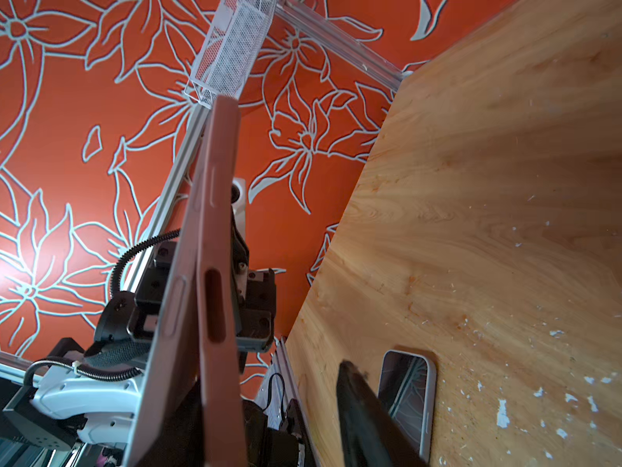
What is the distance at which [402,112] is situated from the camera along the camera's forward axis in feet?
2.044

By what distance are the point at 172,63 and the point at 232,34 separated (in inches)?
6.28

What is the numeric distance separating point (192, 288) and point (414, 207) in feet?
1.377

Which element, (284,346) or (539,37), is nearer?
(539,37)

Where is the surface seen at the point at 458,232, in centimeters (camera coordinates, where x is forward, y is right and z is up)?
(34.8, 17.9, 0.2)

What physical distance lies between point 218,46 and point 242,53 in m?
0.061

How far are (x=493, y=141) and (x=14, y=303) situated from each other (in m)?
0.997

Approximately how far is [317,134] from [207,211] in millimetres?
663

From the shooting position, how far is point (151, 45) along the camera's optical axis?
22.20 inches

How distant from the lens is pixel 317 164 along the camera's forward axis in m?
0.714

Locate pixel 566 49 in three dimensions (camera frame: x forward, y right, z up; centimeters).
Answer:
(32.0, 27.8, 19.0)

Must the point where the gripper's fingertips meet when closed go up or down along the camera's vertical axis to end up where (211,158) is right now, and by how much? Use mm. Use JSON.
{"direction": "up", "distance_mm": 76}

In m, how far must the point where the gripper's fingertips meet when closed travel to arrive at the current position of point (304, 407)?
0.477

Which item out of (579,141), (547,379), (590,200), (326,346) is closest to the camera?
(547,379)

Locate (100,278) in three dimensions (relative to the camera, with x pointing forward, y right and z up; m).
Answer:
(0.594, -0.523, -0.104)

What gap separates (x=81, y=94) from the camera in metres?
0.535

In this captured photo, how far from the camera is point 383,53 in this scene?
67.3cm

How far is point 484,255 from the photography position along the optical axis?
30.7cm

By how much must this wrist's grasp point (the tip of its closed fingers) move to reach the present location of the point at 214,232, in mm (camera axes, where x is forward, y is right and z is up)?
(-8, -21, 48)

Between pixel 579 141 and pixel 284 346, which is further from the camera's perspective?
pixel 284 346

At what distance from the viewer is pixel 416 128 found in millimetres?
539

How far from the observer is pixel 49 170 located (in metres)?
0.535

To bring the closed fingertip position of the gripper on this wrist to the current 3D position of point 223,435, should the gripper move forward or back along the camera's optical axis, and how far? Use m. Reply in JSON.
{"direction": "back", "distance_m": 0.028}

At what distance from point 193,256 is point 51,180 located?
737 mm

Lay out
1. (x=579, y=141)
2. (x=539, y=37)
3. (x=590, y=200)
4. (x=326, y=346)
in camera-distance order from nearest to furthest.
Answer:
(x=590, y=200) → (x=579, y=141) → (x=539, y=37) → (x=326, y=346)

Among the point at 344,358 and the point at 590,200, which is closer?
the point at 590,200

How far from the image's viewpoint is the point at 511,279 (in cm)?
27.3
